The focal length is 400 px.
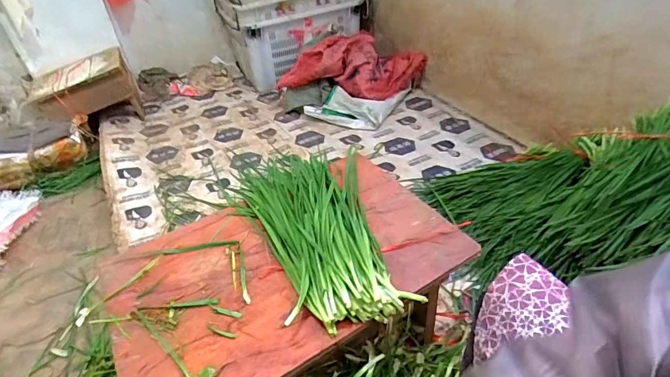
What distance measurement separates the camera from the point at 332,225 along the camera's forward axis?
0.721 metres

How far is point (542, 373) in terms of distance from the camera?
34.0 cm

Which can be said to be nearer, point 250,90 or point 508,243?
point 508,243

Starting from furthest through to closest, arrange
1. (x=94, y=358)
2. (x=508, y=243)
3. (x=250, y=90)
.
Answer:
(x=250, y=90) > (x=508, y=243) > (x=94, y=358)

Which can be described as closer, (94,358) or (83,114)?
(94,358)

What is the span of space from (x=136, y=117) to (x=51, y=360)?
142.8cm

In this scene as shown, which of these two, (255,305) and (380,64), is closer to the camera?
(255,305)

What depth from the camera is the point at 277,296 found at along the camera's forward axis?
2.183 ft

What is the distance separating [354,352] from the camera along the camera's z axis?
77.3cm

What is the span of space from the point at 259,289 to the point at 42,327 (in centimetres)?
90.8

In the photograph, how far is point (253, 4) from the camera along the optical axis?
220.6cm

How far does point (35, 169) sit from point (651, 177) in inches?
85.53

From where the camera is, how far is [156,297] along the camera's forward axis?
0.676m

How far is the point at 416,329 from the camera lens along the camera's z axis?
84.8cm

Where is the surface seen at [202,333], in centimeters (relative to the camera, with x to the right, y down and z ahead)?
(-20.7, 22.6, 61.8)

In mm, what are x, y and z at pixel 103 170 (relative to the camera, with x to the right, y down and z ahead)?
(-994, -76, 1682)

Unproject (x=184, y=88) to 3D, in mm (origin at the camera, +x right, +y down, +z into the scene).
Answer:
(-937, -622, 2452)

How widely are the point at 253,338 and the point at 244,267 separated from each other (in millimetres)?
146

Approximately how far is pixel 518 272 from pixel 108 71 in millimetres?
2100

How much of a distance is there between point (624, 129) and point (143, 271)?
1.202 meters

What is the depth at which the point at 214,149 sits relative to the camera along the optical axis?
5.958 ft

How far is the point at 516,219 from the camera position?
114.8 centimetres

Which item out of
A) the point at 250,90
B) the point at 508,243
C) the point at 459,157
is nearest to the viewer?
the point at 508,243
